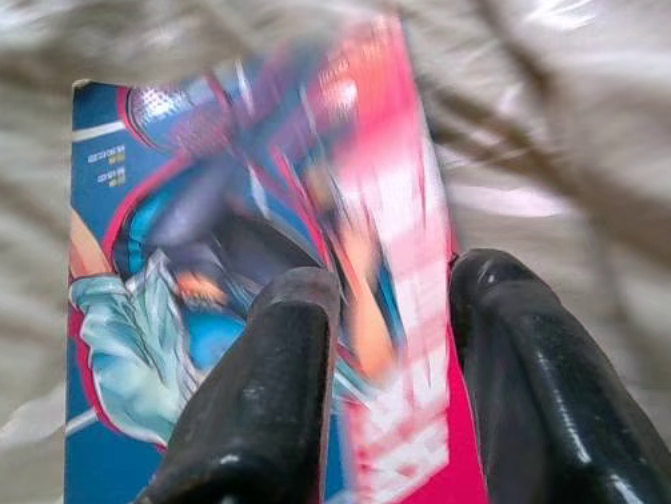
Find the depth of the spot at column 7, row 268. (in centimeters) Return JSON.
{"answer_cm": 20.9}
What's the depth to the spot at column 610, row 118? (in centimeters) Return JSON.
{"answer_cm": 18.0}
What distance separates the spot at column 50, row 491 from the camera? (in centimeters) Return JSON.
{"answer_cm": 17.5}
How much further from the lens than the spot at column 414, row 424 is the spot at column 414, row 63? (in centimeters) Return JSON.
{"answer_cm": 8.6}
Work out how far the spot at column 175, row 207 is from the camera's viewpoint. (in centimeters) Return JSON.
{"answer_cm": 21.1}
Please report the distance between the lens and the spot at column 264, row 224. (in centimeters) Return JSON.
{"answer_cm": 20.6}
